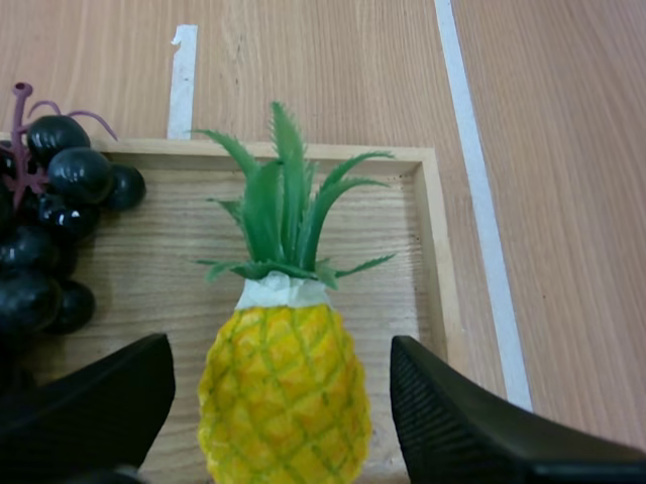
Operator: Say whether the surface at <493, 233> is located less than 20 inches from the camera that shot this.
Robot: Yes
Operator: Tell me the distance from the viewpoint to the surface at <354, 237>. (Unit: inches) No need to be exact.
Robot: I'd say 8 inches.
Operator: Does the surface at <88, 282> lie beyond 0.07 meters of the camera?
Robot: Yes
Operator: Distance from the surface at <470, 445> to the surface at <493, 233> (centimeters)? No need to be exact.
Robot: Straight line: 17 centimeters.
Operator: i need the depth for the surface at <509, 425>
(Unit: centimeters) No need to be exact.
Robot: I'd say 6 centimeters.
